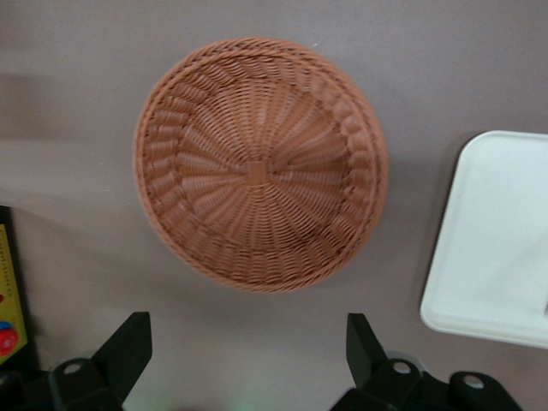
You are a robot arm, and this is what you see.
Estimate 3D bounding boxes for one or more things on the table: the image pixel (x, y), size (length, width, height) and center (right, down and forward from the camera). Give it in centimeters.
1. brown wicker basket: [259, 163], [28.1, 27.9, 5.9], [-1.7, -3.8, 40.1] cm

